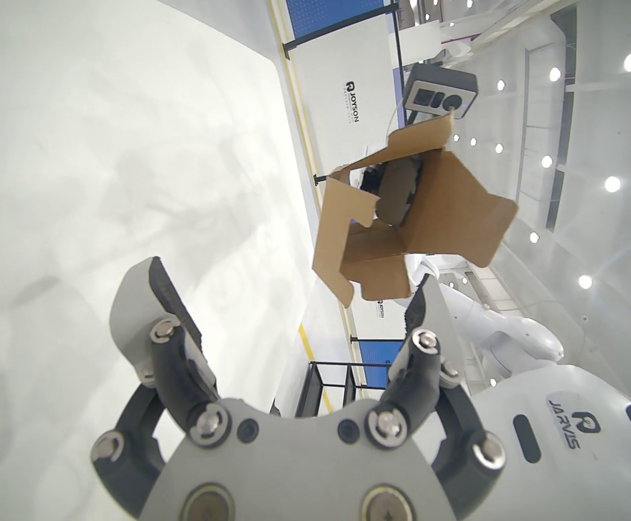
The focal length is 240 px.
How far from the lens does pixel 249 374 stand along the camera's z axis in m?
0.367

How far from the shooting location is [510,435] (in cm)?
32.4

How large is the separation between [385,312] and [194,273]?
3664 millimetres

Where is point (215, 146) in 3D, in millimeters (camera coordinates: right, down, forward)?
(-120, -165, 326)

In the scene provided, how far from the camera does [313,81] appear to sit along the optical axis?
2537 millimetres

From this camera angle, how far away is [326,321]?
9.623 feet

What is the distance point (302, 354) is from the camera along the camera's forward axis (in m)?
2.203

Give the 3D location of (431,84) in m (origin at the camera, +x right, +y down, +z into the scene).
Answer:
(0.124, -0.173, 0.216)

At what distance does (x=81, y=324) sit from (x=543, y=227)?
5.843 m

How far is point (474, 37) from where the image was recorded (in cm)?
392.2

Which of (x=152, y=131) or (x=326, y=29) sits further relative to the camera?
(x=326, y=29)

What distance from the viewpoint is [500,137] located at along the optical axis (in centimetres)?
444.9

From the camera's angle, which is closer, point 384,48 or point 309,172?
point 384,48

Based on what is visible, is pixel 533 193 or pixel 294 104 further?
pixel 533 193

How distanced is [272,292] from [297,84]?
9.782ft

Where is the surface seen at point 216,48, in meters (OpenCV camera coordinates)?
(-0.128, -0.325, 0.335)

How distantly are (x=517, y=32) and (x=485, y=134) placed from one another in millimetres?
1812

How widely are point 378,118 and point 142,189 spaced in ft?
9.632

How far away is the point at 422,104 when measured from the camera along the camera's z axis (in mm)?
236

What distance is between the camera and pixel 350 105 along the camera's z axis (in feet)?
8.337

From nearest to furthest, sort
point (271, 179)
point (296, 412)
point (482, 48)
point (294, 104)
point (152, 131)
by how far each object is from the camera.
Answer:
1. point (152, 131)
2. point (271, 179)
3. point (296, 412)
4. point (294, 104)
5. point (482, 48)

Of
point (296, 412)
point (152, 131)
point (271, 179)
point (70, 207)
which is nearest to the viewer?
point (70, 207)

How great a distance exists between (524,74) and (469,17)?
1.339 metres
